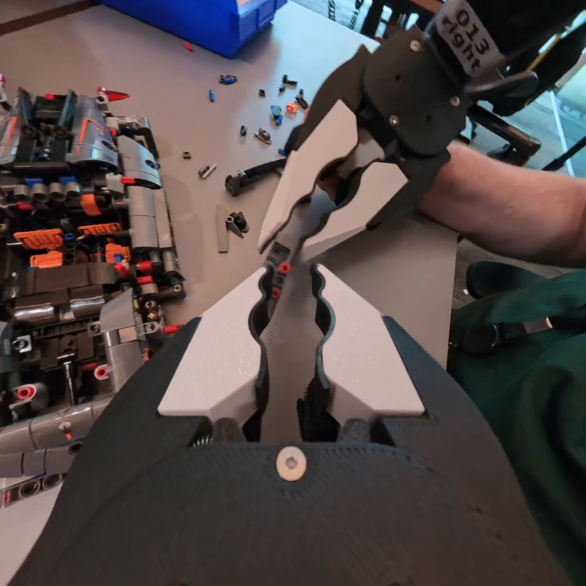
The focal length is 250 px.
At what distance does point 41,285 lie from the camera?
0.14 m

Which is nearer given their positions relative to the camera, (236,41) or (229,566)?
(229,566)

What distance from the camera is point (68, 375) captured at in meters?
0.13

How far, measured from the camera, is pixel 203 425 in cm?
6.1

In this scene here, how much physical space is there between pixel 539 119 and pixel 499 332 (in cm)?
374.0

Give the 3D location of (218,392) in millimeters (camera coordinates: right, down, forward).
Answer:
(-20, 27, 67)

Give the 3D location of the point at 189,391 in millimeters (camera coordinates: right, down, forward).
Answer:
(-28, 27, 67)

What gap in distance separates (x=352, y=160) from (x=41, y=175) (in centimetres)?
20.1

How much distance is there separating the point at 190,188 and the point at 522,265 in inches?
74.68

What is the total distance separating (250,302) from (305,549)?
7.6 cm

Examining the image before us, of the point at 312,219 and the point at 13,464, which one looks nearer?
the point at 13,464

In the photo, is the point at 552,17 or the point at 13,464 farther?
the point at 13,464

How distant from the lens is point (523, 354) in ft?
0.61

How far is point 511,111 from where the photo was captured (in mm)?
1561

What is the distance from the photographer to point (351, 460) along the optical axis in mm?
49

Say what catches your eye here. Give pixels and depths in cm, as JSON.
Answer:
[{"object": "pale grey desk", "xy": [190, 104], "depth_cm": 29.9}]

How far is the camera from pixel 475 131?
6.712 ft

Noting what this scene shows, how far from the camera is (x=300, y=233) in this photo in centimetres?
24.8
